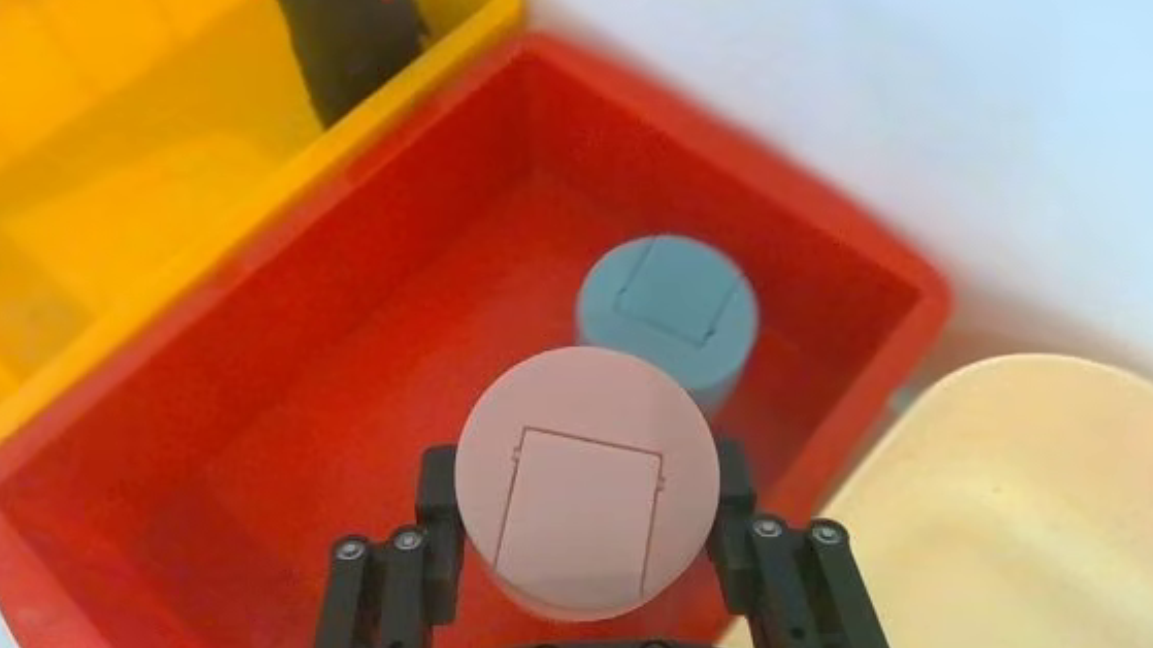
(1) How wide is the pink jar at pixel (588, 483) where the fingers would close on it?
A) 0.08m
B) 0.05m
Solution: B
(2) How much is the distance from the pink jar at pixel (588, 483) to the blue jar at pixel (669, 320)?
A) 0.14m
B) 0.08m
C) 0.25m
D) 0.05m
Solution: B
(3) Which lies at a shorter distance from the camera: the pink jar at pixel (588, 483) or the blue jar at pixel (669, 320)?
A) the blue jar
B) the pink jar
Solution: B
